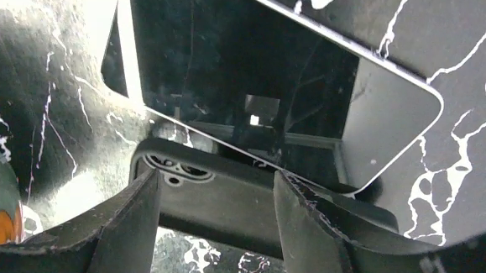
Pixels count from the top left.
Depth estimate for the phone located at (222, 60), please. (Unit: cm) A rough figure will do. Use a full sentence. The distance between the lens and the phone located at (222, 60) is 15 centimeters.
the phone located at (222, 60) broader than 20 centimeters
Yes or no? no
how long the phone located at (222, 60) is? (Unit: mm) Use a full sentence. The physical length of the phone located at (222, 60) comes to roughly 152 millimeters.
